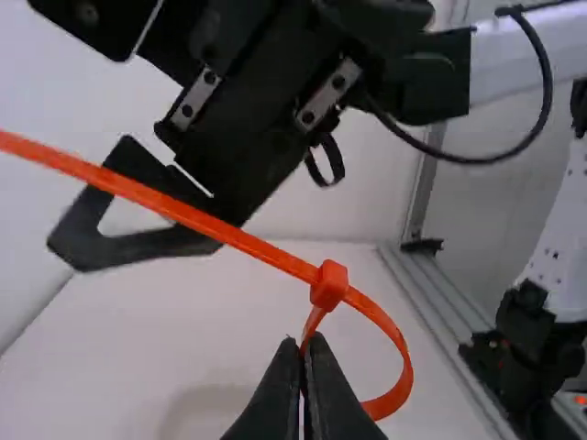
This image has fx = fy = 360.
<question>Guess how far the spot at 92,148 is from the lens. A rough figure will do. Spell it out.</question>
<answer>Thirty-two inches</answer>
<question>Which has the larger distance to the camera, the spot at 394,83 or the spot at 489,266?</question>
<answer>The spot at 489,266</answer>
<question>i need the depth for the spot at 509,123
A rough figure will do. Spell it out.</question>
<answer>Thirty-four inches</answer>
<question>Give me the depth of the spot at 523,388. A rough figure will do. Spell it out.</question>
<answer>Seventeen inches</answer>
